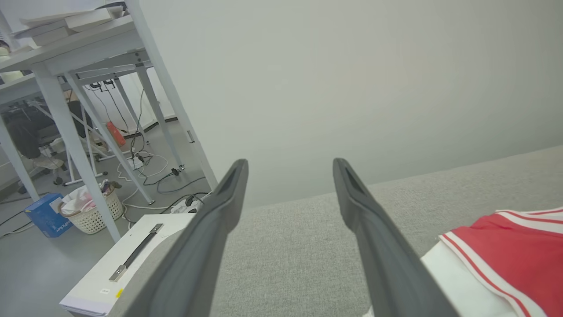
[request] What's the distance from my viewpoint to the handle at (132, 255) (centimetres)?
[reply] 60.0
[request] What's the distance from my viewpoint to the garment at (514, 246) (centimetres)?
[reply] 19.7
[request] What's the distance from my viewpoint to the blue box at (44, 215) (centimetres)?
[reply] 102.8
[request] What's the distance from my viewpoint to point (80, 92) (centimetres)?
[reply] 92.8
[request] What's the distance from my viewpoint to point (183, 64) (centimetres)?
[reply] 47.0
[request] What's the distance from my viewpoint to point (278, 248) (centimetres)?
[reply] 27.7
